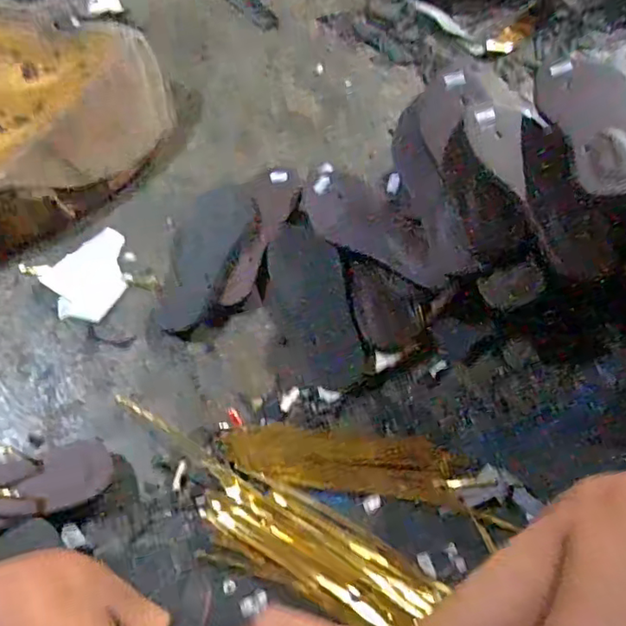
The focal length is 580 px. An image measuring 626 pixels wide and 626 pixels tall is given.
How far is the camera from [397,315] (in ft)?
2.386

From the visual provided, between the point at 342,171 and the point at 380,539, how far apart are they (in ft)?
1.576

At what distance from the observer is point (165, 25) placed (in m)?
1.056

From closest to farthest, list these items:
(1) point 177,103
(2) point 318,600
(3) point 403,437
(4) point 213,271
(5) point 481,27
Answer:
(2) point 318,600 < (3) point 403,437 < (4) point 213,271 < (1) point 177,103 < (5) point 481,27

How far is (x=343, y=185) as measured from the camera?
0.792 m

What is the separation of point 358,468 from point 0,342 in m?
0.469

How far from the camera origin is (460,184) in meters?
0.683

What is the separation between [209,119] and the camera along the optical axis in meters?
0.929

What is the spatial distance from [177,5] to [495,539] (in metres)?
1.047

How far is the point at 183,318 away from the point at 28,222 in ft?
0.819

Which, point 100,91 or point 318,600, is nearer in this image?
point 318,600

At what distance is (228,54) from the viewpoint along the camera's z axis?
102.6 centimetres

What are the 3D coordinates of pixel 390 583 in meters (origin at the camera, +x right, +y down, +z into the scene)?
(0.077, 0.268, 0.579)

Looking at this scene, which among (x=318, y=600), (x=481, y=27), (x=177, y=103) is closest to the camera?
(x=318, y=600)

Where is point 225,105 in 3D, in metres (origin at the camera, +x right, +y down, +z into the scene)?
(-0.142, -0.335, 0.944)

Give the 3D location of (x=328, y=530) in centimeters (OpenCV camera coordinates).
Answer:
(1.6, 22.6, 60.7)

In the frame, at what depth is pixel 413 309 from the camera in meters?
0.729

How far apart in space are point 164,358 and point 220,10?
0.725m

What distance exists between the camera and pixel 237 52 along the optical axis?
1034 mm

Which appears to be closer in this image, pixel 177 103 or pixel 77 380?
pixel 77 380

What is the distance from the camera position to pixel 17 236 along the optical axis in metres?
0.777

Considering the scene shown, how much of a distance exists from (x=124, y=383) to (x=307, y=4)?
82.1cm

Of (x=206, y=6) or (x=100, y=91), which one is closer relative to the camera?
(x=100, y=91)
